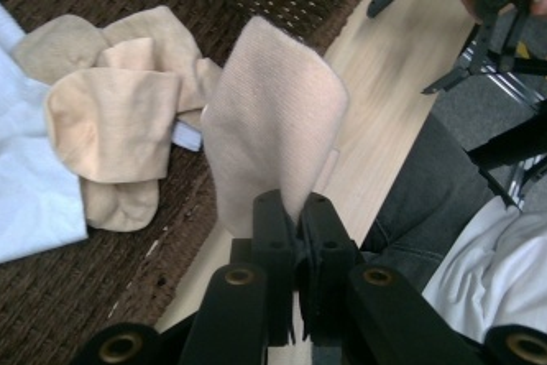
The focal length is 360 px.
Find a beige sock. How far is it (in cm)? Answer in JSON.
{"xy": [58, 51], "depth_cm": 25.2}
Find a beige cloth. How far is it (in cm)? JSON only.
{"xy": [296, 114], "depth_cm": 8.9}
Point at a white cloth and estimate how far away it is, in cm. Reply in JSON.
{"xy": [519, 275], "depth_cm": 37.6}
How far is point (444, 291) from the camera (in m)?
0.418
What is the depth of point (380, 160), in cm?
36.4
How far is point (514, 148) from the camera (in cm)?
55.2
